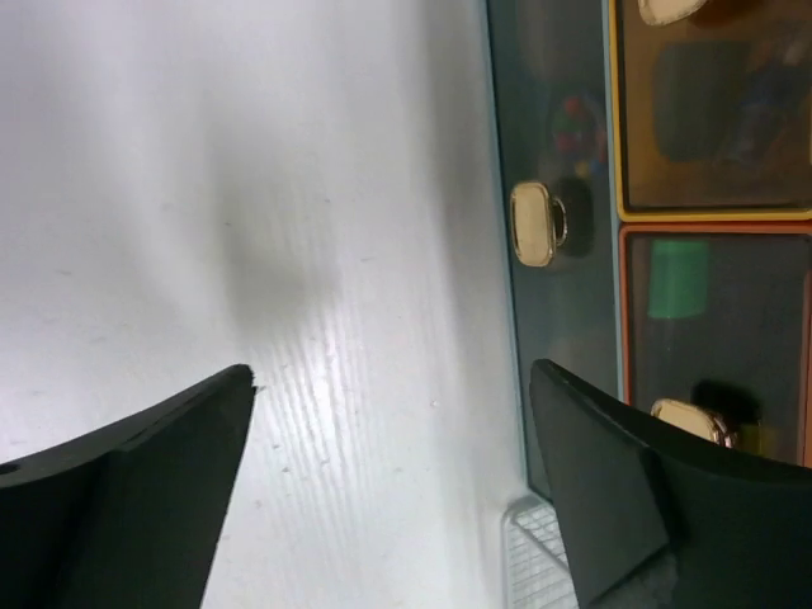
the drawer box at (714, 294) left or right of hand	Right.
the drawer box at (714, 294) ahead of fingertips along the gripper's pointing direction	3 centimetres.
